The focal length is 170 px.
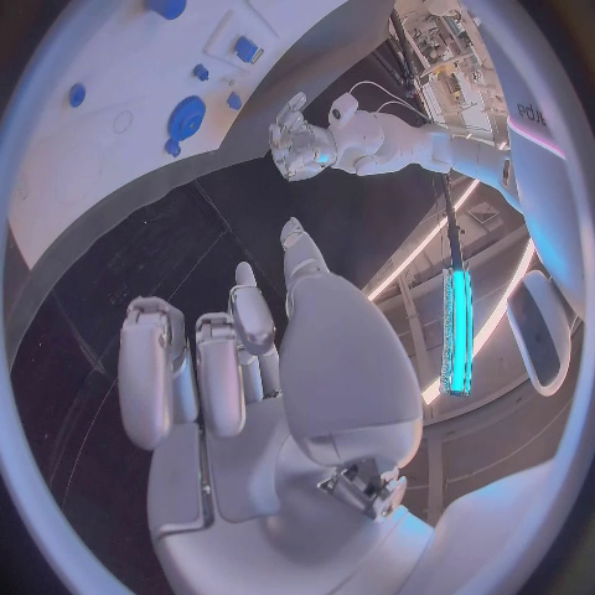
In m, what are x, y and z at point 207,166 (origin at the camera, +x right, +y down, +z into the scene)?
(-0.217, -0.266, 0.346)

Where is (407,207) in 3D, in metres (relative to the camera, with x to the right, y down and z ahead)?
(0.938, -0.584, 1.104)

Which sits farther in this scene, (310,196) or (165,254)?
(310,196)

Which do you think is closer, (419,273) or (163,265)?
(163,265)

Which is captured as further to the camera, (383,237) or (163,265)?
(383,237)

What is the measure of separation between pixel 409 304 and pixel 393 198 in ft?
5.992

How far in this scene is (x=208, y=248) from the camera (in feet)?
2.543

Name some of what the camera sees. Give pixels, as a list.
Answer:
- board (99,161)

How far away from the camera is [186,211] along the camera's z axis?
0.663 metres

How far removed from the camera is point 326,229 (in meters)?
1.099

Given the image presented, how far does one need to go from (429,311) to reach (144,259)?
11.137ft

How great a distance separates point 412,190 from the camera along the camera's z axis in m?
1.040

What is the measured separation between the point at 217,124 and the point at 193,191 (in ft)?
1.911

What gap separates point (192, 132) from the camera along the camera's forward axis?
0.175 meters

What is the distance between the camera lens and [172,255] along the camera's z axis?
2.074 feet

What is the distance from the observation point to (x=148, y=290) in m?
0.552

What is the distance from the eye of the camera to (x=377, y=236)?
3.878ft

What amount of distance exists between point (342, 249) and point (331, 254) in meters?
0.091
